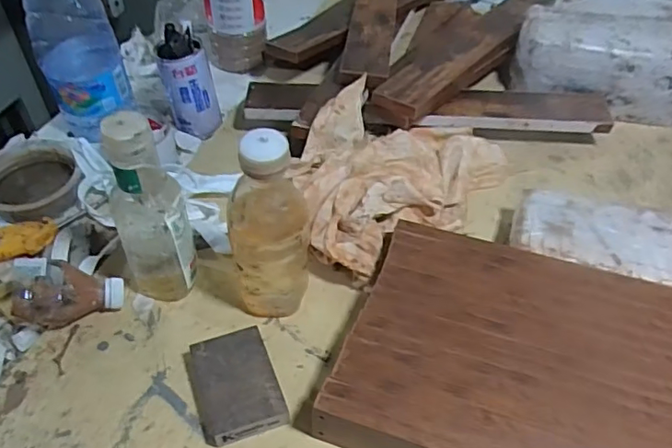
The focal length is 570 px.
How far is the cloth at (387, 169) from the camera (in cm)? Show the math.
Edge pixels: (303, 149), (463, 229)
True size ~ 20.6 cm
Size in the image = sqrt((463 - 303)**2 + (229 - 149)**2) = 179 px
Depth = focal length * true size / size in the image = 570 * 20.6 / 179 = 65.6 cm
